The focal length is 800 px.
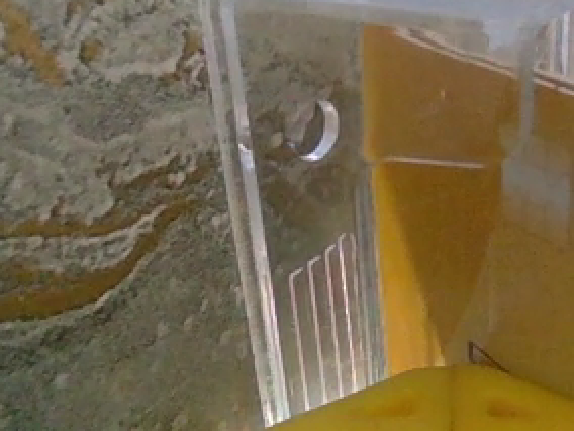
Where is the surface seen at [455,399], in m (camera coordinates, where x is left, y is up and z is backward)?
(-0.017, -0.018, -0.080)

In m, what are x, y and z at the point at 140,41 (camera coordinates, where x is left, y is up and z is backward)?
(0.013, 0.015, -0.071)

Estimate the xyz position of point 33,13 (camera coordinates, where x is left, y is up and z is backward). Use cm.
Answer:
(1.9, 1.6, -6.3)

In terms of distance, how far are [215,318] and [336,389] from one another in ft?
0.086

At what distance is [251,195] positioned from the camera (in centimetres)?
8.7

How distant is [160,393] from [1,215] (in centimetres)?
2.8

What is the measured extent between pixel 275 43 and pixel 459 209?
1.00 inches

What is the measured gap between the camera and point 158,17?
71mm

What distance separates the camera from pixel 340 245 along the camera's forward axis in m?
0.100

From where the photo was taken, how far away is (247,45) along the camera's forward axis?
80mm

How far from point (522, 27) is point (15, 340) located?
50 mm

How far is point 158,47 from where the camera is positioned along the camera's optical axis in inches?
2.85

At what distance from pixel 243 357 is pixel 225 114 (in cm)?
2.9

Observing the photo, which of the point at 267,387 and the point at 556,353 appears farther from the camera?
the point at 267,387

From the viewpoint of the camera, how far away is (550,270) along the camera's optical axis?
0.234ft

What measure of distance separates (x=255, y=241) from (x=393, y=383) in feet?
0.069

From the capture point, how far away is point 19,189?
0.068 meters

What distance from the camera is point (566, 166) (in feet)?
0.219

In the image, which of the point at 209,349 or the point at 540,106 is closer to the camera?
the point at 540,106

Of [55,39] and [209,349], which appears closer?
[55,39]

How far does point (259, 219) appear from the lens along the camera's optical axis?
89mm
